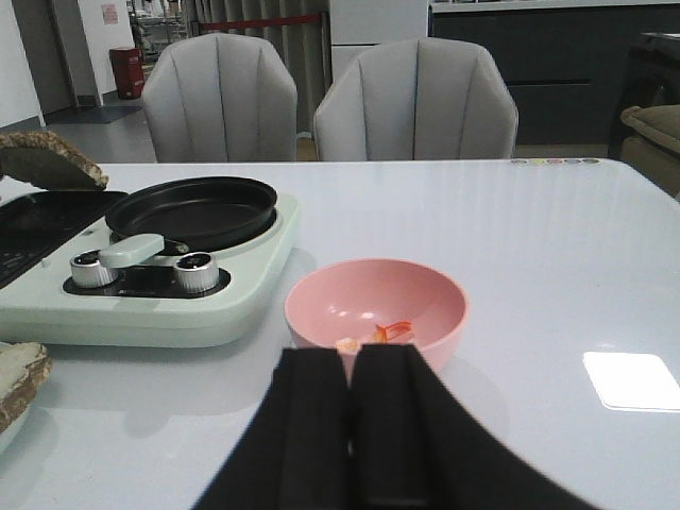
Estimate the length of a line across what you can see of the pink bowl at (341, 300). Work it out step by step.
Physical size ≈ 12.8 cm
Edge pixels: (290, 292), (463, 323)
Size in pixels = √((463 - 290)² + (323 - 292)²) = 176 px
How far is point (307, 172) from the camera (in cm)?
85.6
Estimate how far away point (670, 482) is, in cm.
29.6
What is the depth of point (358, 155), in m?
1.307
